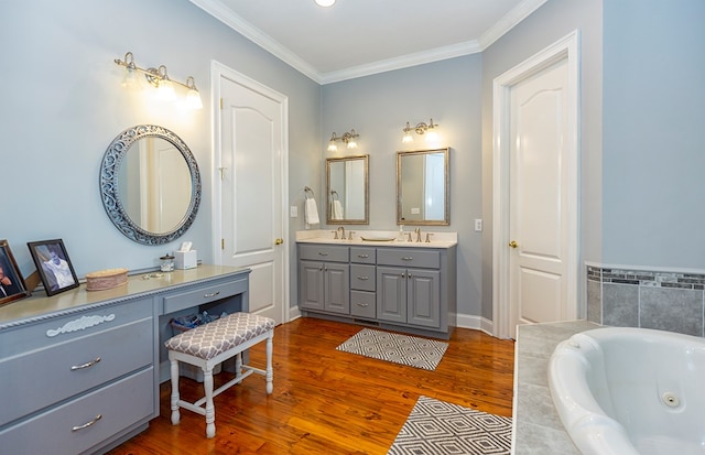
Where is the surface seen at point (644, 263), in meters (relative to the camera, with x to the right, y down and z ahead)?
(1.60, 0.20, 1.79)

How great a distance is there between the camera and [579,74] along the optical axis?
2.10m

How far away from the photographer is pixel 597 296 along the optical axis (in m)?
1.90

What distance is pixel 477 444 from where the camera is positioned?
1599 millimetres

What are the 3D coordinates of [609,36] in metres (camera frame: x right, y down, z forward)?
(1.49, -1.10, 1.89)

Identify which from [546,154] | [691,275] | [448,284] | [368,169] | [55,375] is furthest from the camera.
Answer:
[368,169]

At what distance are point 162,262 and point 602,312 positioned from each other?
2707 millimetres

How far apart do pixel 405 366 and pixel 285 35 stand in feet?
9.94

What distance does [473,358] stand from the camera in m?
2.58

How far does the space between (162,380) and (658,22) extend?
144 inches

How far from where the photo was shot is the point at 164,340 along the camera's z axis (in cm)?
219

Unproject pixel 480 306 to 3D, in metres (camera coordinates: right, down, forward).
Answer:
(1.26, 0.78, 3.22)

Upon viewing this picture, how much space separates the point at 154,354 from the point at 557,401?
1.81m

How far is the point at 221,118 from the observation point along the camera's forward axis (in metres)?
2.67

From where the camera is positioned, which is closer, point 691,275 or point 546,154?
point 691,275

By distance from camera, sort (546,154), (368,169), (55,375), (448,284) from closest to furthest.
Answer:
(55,375)
(546,154)
(448,284)
(368,169)

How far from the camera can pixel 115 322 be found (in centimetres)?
152

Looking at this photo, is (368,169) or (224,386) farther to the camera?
(368,169)

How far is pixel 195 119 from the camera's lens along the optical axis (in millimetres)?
2441

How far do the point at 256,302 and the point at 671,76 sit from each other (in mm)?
3254

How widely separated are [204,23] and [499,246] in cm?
302

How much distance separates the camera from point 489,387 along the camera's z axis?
214cm
